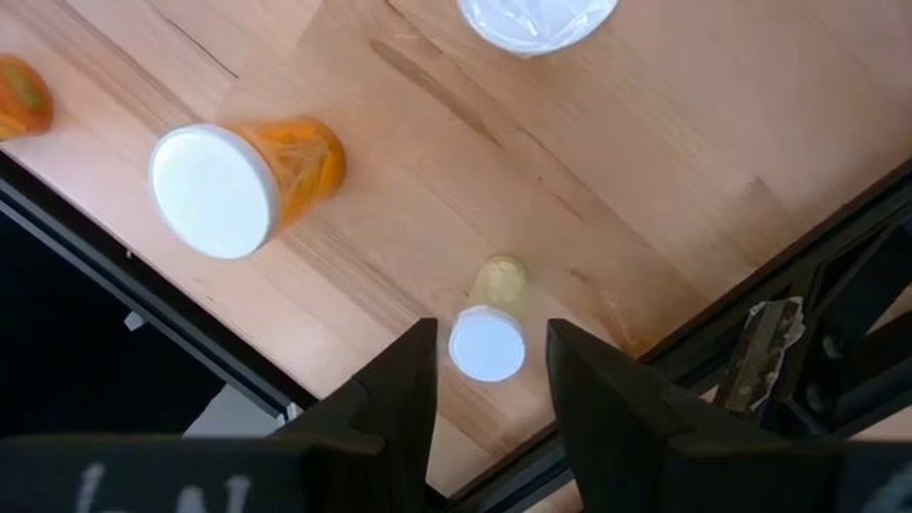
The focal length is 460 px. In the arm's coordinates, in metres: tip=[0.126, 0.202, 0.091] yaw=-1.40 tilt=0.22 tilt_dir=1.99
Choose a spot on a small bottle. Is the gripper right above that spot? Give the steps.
Small bottle: at (488, 342)
Where the gripper would land: (528, 210)
Gap right in the image: about -0.008 m
Gap up in the image: about -0.026 m
Image right, in the arm's axes = (cos(yaw), sin(yaw)) = (cos(-1.40), sin(-1.40)) = (0.170, -0.985)
Image up, in the arm's axes = (-sin(yaw), cos(yaw)) = (0.985, 0.170)
Move = gap right * image right + gap up * image up = -0.008 * (0.170, -0.985) + (-0.026) * (0.985, 0.170) = (-0.027, 0.003) m
Goal = tip + move = (0.126, 0.202) + (-0.027, 0.003) = (0.099, 0.205) m
Distance to move = sqrt((-0.027)^2 + 0.003^2) = 0.027 m
Lined up (within 0.02 m)? 0.027 >= 0.02, so no
